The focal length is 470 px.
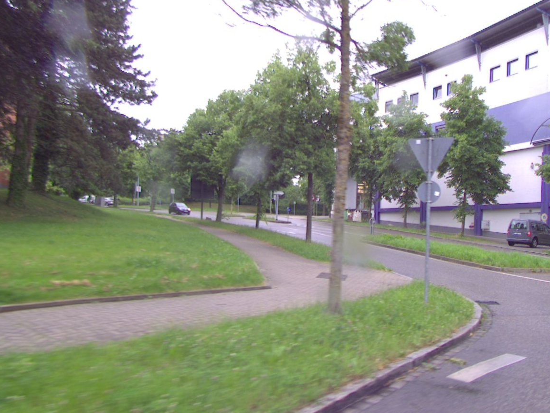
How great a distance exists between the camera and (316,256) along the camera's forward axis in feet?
56.5

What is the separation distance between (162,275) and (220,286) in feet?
3.83

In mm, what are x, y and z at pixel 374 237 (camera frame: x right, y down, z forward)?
(5685, 1722, 26784)

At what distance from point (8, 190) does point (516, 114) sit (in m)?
38.4

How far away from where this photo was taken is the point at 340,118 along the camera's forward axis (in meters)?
6.78

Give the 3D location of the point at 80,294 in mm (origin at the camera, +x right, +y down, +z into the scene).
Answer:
(-2871, 1254, 7072)

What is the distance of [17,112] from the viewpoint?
2337 cm

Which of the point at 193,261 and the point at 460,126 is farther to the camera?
the point at 460,126

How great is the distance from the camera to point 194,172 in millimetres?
37763

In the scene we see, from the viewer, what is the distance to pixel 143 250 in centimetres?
1146

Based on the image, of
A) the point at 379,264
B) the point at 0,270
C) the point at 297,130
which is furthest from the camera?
the point at 297,130

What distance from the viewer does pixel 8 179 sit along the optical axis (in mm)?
23653

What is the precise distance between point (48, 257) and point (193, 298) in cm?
307

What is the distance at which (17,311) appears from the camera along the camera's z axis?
237 inches

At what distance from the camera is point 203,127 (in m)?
39.0

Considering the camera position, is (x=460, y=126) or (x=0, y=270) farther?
(x=460, y=126)

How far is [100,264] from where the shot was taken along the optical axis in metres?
8.77

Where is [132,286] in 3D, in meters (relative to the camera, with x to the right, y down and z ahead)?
(-2.33, 1.26, 7.78)

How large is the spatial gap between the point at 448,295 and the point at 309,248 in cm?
946

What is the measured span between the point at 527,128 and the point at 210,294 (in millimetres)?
38961

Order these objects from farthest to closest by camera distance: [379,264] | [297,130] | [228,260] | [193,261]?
[297,130] > [379,264] > [228,260] > [193,261]

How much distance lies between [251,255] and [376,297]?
7505 millimetres
